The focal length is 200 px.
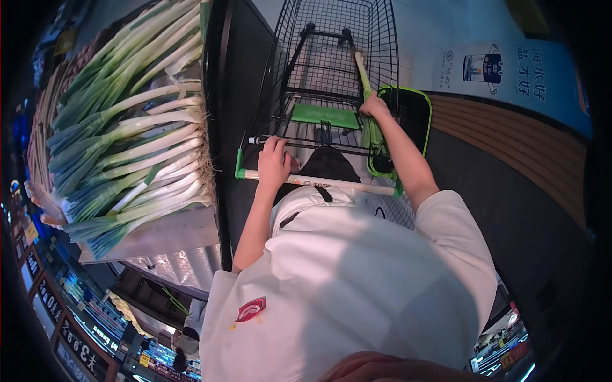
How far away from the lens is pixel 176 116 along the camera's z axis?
455 millimetres

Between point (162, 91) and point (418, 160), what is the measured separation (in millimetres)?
706

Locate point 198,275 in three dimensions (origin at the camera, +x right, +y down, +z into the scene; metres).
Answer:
(-0.505, 0.438, 0.818)

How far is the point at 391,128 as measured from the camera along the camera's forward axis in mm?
446

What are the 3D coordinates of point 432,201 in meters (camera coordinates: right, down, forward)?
(0.251, 0.025, 0.305)

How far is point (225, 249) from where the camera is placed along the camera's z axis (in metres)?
0.762

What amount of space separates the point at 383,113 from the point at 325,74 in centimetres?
56.5

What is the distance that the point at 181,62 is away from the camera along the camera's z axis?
418mm

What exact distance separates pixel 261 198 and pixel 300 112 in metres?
0.416

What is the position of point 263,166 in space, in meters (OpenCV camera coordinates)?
(-0.099, -0.060, 0.533)

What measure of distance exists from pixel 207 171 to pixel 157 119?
236mm

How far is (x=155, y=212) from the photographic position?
52.8 cm

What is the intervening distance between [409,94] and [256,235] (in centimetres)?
123.9

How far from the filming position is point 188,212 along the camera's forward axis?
658mm

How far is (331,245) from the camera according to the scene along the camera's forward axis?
12.02 inches

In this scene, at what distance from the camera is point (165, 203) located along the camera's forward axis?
21.26 inches

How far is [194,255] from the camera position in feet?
2.512

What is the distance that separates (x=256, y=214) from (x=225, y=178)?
0.865 feet
